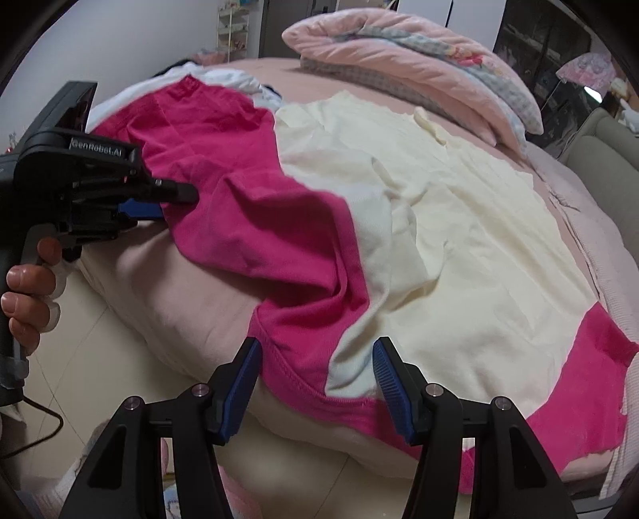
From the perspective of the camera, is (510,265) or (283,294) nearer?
(283,294)

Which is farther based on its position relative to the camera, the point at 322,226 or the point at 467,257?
the point at 467,257

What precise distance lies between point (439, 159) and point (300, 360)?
35.7 cm

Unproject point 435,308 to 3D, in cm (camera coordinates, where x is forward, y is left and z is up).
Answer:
(14.0, -7.3, -2.3)

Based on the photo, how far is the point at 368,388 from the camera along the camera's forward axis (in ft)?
0.34

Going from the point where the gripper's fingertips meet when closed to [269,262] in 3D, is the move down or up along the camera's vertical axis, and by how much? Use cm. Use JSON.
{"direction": "up", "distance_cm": 4.2}

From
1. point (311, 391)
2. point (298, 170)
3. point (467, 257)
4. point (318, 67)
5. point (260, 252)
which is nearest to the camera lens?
point (311, 391)

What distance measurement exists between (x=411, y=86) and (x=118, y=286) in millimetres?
897

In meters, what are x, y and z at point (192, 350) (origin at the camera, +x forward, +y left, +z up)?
(0.136, 0.081, -0.050)

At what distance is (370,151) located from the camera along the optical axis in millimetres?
278

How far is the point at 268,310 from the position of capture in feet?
0.41

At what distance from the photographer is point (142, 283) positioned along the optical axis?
0.458 feet

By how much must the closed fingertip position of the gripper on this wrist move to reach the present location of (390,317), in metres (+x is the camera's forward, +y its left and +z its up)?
(0.011, -0.042, 0.010)

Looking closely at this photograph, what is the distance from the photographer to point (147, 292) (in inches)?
5.38

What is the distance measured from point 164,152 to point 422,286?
9.04 inches

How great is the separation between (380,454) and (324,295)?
112 mm

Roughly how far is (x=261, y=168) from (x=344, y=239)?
0.13 metres

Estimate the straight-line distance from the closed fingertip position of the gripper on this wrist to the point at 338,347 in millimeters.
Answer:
27

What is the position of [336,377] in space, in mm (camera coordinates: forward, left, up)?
(102, -8, -46)

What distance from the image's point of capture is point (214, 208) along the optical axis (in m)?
0.14

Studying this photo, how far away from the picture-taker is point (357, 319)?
109mm

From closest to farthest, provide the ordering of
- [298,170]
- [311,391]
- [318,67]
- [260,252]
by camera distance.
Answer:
[311,391] < [260,252] < [298,170] < [318,67]

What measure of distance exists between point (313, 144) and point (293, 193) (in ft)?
0.41

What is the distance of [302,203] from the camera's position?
0.11 metres

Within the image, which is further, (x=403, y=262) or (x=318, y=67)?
(x=318, y=67)

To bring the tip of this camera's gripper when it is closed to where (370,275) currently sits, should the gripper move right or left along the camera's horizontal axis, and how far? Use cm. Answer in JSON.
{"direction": "right", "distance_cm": 2.3}

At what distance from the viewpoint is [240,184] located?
0.13 meters
